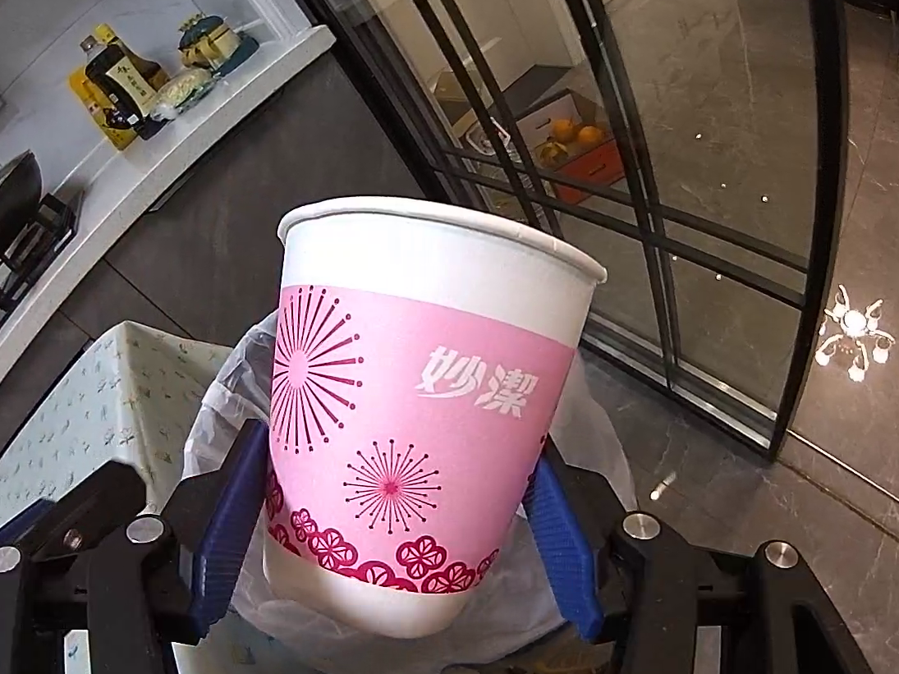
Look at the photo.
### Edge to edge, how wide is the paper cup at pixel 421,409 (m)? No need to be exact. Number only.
0.06

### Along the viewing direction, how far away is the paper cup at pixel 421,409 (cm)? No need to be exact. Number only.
9

